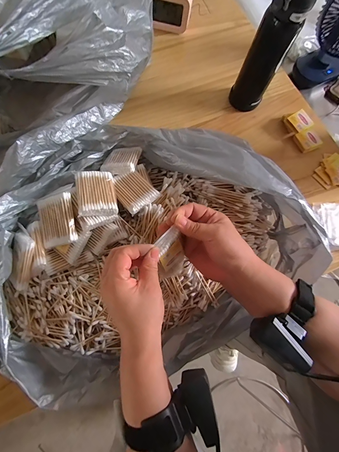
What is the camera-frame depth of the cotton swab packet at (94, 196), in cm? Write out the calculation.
Edge pixels: (96, 171), (96, 215)
Physical span across the line of sight ≈ 6.7 cm
Span in the image = 215 − 171 = 44 px
Focal length ≈ 250 px
Depth = focal length × physical span ÷ span in the image = 250 × 6.7 ÷ 44 = 38.1 cm
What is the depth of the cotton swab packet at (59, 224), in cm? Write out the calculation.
Edge pixels: (54, 195), (63, 245)
Physical span across the line of sight ≈ 7.6 cm
Span in the image = √((63 − 54)² + (245 − 195)²) = 51 px
Depth = focal length × physical span ÷ span in the image = 250 × 7.6 ÷ 51 = 37.3 cm
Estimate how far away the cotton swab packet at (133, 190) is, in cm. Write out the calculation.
Edge pixels: (114, 176), (142, 208)
Physical span across the line of sight ≈ 6.7 cm
Span in the image = √((142 − 114)² + (208 − 176)²) = 43 px
Depth = focal length × physical span ÷ span in the image = 250 × 6.7 ÷ 43 = 39.0 cm
